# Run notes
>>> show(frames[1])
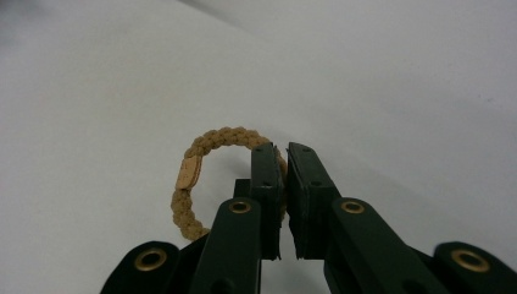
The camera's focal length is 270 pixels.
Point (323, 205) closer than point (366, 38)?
Yes.
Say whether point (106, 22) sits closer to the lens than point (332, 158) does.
No.
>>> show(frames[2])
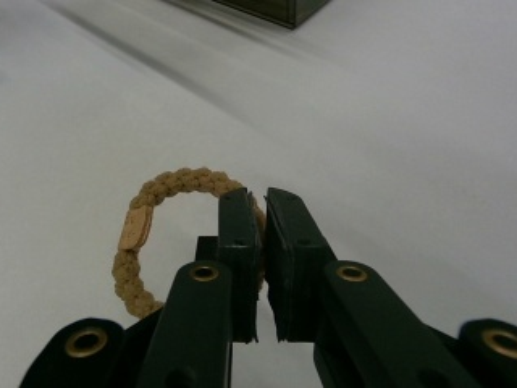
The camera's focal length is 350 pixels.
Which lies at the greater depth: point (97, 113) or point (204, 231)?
Point (97, 113) is further.
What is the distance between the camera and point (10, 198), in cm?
20.6 cm, roughly.
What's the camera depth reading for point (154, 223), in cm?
Close to 18.9 cm.
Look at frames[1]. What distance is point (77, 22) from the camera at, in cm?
It's roughly 26.4 cm from the lens.
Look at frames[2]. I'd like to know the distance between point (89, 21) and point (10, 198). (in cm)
It comes to 19.8 cm.
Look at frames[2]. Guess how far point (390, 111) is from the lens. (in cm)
The camera is 22.3 cm from point (390, 111).
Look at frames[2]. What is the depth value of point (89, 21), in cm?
Estimated at 31.5 cm.
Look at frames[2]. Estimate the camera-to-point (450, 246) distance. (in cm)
17.2 cm, roughly.
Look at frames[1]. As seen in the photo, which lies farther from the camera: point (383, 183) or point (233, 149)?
It would be point (233, 149).
